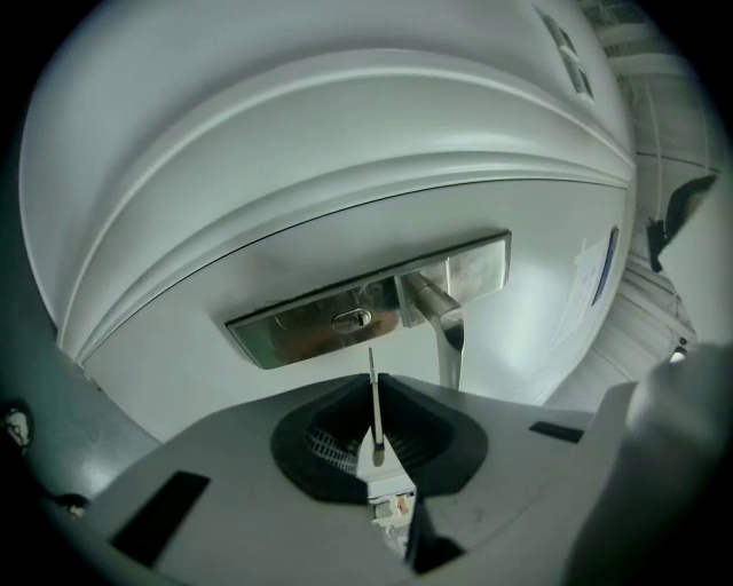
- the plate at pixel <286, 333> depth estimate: 150 millimeters
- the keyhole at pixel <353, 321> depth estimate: 158 millimeters
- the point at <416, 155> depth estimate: 109 millimeters
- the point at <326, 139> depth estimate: 87 millimeters
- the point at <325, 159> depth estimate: 98 millimeters
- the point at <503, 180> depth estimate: 136 millimeters
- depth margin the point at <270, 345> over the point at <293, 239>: 25 millimeters
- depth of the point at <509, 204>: 150 millimeters
